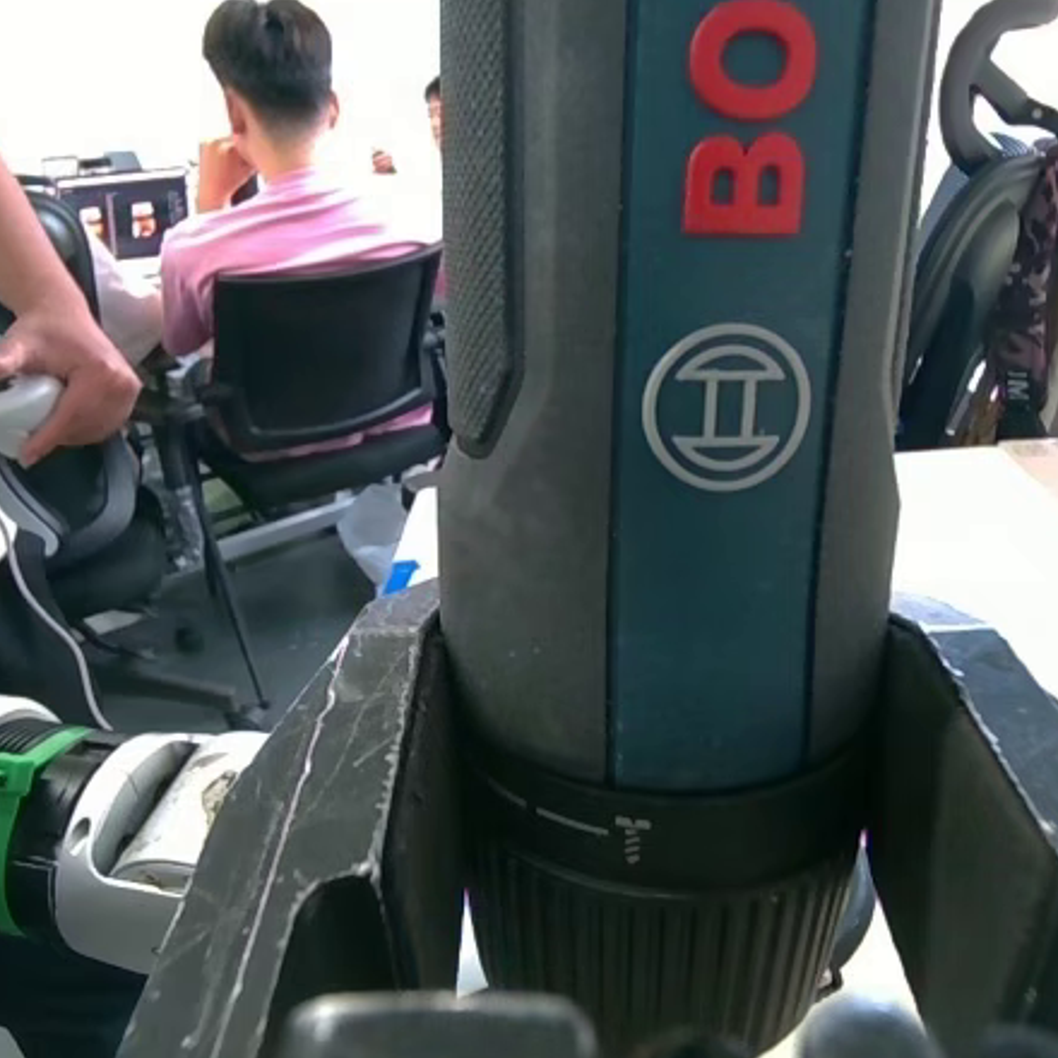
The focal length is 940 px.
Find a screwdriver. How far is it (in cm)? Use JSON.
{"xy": [696, 381], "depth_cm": 6.3}
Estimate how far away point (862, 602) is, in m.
0.071
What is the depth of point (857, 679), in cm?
7.4
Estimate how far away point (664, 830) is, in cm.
7.3
